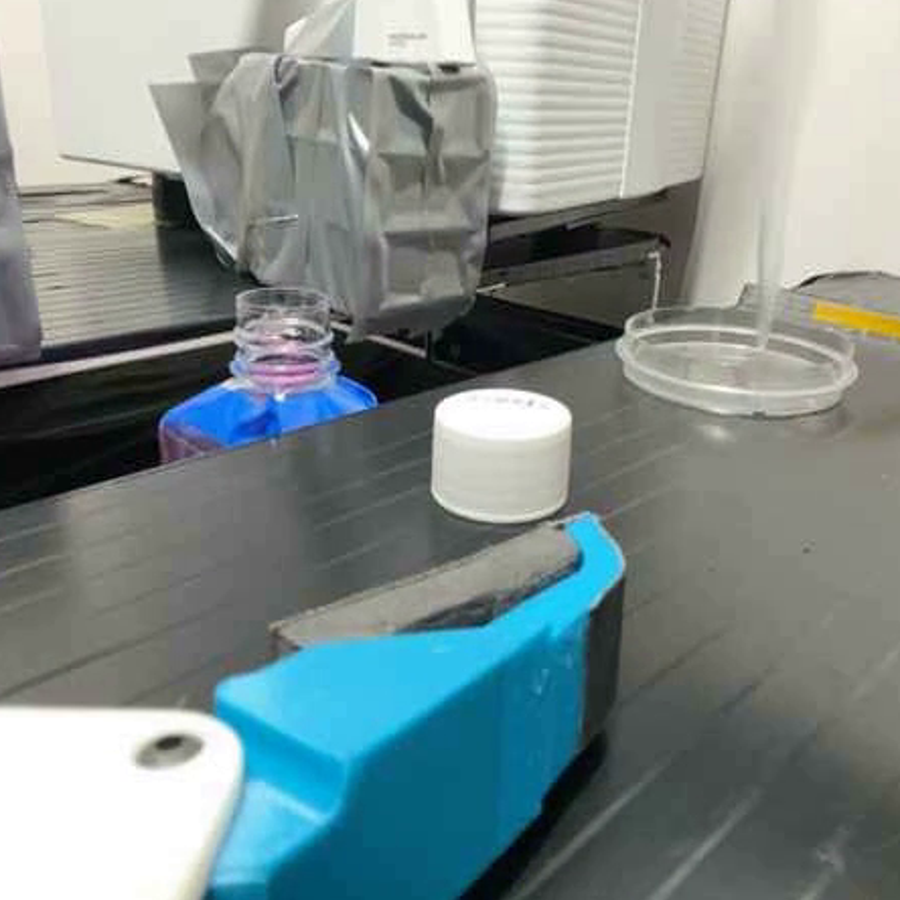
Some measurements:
> Numbering the items starting from the image's left edge, which gets number 1, the white cap at [501, 455] or the uncapped bottle at [274, 388]?
The uncapped bottle
> Seen from the camera, does reaching the uncapped bottle at [274, 388] from its right put the hand between the white cap at [501, 455] and the uncapped bottle at [274, 388]?
Yes
